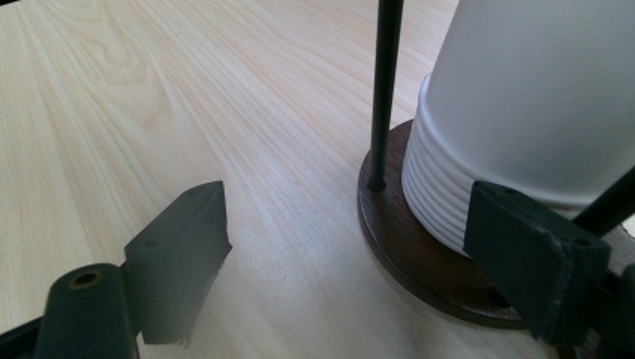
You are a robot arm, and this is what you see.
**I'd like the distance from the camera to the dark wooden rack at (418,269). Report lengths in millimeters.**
126

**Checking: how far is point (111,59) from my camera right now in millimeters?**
257

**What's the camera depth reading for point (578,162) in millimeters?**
82

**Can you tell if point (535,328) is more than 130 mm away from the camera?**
No.

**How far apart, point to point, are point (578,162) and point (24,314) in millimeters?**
205

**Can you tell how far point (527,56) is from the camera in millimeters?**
73

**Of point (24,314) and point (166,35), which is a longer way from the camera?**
point (166,35)

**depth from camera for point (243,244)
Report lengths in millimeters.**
150

